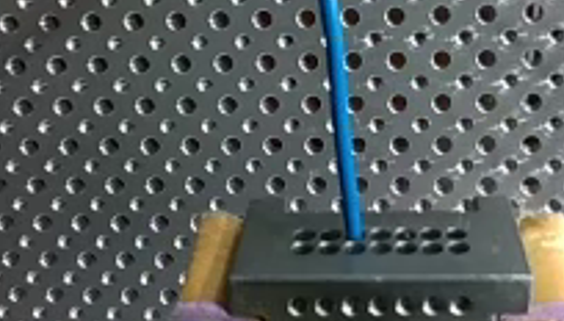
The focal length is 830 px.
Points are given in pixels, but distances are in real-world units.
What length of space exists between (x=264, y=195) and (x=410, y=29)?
0.354 feet

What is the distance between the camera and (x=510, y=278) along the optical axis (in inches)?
4.24

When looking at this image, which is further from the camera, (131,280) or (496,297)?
(131,280)

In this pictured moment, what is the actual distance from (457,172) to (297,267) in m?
0.278

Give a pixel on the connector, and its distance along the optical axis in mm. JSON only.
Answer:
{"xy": [380, 267], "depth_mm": 111}

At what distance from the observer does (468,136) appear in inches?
14.66

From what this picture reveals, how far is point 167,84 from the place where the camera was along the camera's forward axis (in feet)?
1.312

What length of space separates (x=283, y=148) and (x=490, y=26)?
112 mm

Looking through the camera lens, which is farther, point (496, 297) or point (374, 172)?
point (374, 172)

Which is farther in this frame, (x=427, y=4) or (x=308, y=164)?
(x=308, y=164)

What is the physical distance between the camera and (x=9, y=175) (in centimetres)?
42.9

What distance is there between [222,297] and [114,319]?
1.130 ft

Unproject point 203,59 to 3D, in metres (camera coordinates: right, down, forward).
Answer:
(-0.036, -0.047, 0.388)

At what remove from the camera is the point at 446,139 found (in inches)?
14.93

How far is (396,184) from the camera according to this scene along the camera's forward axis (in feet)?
1.282

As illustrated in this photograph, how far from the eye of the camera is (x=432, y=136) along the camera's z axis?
0.376 metres

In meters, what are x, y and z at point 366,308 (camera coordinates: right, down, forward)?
(0.011, 0.020, 0.111)

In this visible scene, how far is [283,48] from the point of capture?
0.378 meters
